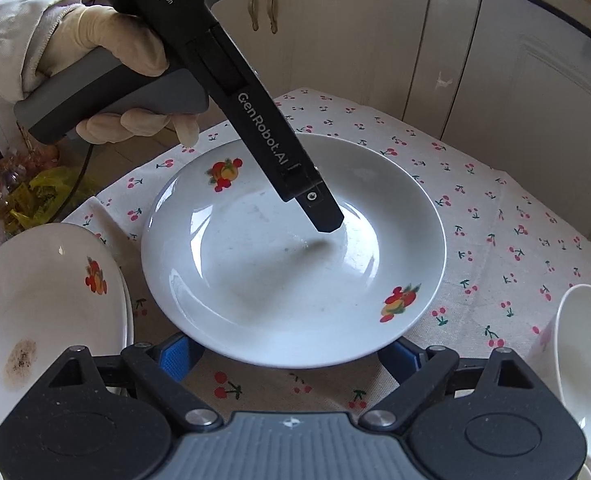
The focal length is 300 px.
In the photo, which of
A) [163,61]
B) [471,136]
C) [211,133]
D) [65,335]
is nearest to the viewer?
[163,61]

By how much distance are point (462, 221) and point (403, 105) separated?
16.28 inches

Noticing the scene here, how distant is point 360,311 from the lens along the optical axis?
156 millimetres

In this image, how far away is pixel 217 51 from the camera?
10.6 centimetres

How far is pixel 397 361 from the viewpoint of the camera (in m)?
0.109

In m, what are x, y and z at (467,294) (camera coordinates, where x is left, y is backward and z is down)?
(-0.117, -0.181, 0.035)

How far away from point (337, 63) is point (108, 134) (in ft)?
1.849

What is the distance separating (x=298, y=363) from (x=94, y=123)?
170 mm

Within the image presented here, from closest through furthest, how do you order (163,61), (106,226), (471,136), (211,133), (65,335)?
(163,61) → (65,335) → (106,226) → (211,133) → (471,136)

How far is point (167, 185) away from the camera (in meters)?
0.191

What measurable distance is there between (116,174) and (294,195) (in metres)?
1.309

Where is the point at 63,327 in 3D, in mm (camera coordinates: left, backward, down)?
(150, -147, 53)

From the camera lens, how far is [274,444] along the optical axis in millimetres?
47

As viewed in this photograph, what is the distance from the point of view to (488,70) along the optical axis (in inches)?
15.06

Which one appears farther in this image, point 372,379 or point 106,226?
point 106,226

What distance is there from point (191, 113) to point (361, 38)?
0.509 m

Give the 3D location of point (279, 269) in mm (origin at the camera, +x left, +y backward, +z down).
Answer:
(10, -187, 18)

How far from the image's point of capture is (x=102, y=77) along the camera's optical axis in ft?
0.412

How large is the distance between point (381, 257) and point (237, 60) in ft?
0.468

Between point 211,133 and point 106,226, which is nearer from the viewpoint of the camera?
point 106,226

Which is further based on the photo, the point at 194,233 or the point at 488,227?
the point at 488,227

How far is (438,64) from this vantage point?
0.440 metres

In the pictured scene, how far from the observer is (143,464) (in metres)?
0.037
